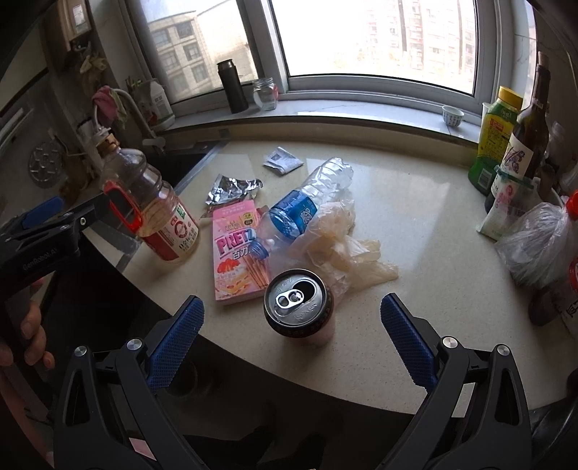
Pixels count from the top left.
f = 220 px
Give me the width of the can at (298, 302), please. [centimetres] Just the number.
6.2

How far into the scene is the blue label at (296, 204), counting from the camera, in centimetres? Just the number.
31.1

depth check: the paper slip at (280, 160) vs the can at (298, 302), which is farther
paper slip

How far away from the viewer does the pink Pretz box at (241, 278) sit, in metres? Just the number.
0.303

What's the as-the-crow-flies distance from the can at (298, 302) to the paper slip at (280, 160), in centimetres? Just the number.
38.8

